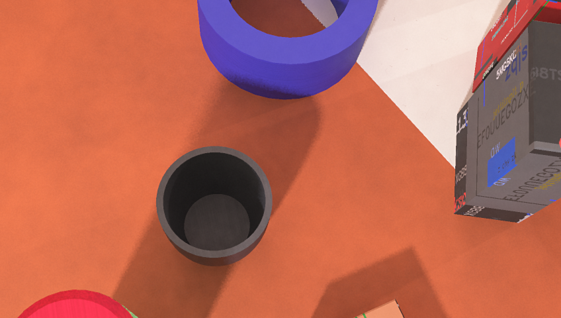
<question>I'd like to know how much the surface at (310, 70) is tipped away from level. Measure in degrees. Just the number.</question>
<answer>90</answer>
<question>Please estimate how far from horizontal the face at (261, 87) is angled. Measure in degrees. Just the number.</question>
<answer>90</answer>
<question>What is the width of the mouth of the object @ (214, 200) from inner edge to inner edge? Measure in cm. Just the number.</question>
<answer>5</answer>
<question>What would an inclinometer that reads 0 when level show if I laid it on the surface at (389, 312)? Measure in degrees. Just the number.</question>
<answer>0</answer>
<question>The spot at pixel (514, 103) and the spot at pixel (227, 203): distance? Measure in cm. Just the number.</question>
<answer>17</answer>
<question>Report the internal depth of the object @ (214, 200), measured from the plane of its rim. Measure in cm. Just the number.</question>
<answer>5</answer>
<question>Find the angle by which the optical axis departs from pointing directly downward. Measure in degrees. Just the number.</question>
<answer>20</answer>
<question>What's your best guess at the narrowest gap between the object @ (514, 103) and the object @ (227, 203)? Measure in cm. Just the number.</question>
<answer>11</answer>
